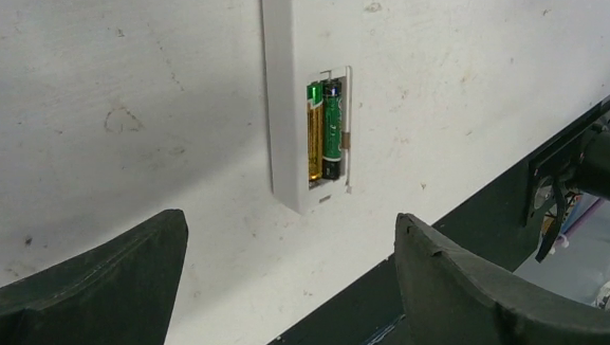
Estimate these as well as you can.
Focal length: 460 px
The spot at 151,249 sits 11.7cm from the camera.
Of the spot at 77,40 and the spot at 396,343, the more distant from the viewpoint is the spot at 396,343.
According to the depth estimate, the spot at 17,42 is 12.6cm from the camera.
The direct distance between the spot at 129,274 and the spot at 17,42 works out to 7.6cm.
